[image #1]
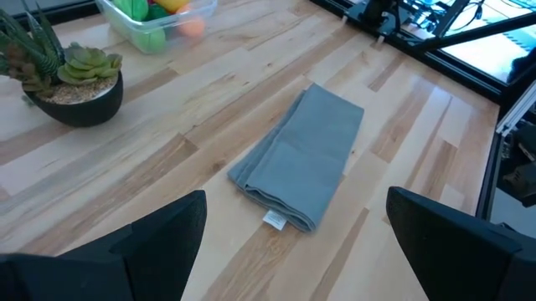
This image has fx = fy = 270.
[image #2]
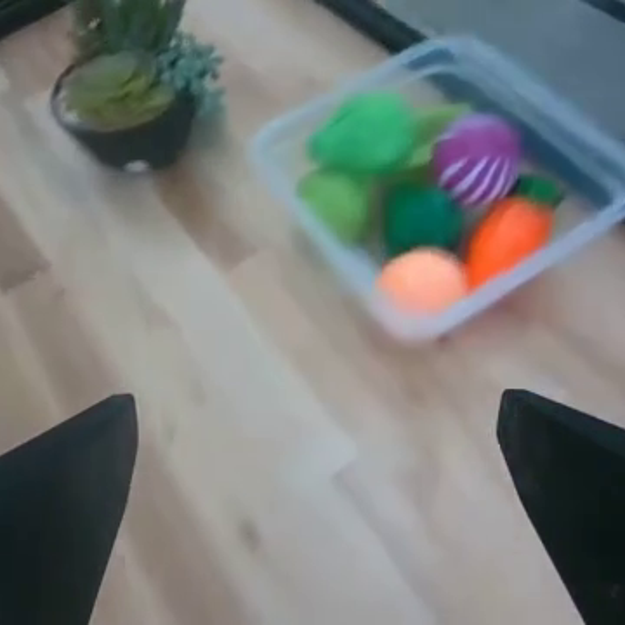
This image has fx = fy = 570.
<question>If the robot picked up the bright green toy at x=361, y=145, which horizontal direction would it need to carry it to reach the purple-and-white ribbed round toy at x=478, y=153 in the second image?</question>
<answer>right</answer>
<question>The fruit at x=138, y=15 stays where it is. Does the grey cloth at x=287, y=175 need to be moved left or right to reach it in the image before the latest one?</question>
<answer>left</answer>
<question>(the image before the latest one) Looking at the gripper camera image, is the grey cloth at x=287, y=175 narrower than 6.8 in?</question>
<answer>Yep.</answer>
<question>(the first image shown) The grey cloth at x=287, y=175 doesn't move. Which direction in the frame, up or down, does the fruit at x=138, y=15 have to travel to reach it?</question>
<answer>down</answer>
